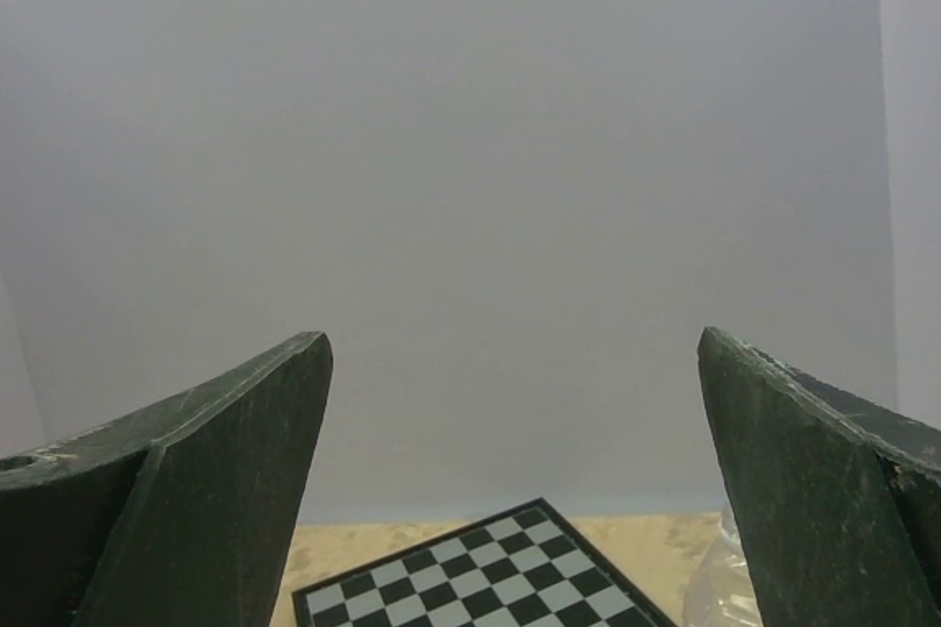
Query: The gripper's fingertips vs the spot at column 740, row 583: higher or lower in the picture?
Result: Higher.
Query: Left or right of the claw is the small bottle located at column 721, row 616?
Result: Right.
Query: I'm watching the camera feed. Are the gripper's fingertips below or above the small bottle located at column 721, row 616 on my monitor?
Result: Above.
